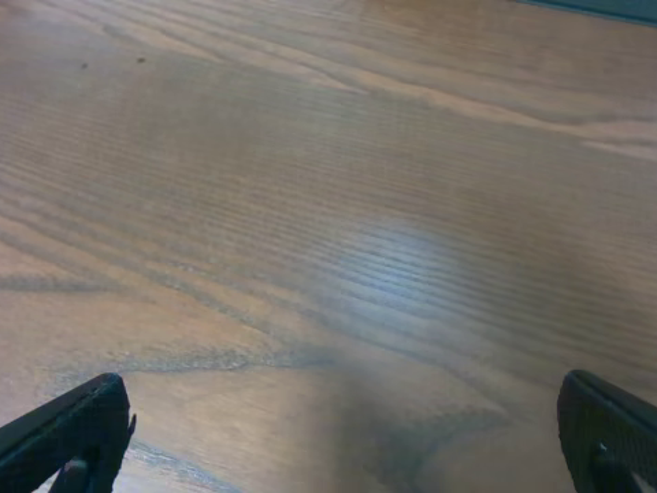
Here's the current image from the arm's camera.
pixel (404, 80) distance to camera (metres) ... 0.303
pixel (26, 390) depth from viewpoint (metres) ... 0.189
Distance (pixel (266, 97), pixel (404, 80)) (metres) ... 0.095
